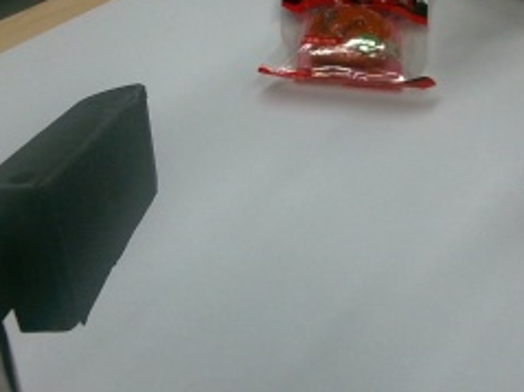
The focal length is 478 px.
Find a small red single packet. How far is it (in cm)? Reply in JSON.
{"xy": [351, 31], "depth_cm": 33.7}
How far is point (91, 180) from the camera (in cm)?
7.5
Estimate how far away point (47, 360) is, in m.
0.211
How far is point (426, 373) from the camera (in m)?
0.208
